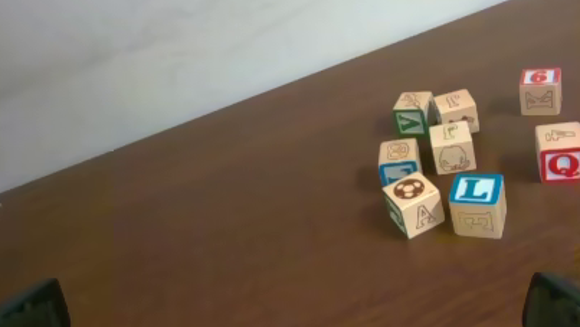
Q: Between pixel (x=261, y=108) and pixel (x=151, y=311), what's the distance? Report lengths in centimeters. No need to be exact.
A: 30
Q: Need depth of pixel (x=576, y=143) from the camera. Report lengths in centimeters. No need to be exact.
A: 31
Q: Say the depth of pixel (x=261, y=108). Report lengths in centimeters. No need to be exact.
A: 60
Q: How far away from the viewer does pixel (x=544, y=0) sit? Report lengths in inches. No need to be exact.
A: 23
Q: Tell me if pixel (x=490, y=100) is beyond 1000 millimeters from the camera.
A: No
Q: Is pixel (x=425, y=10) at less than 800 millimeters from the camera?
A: Yes
